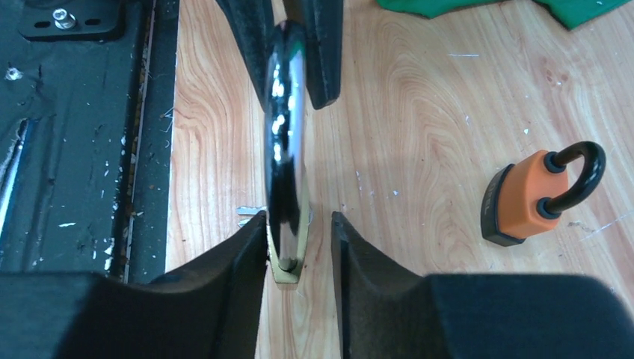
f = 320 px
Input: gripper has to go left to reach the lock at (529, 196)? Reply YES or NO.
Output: NO
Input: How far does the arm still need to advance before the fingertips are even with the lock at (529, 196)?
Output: 0.5 inches
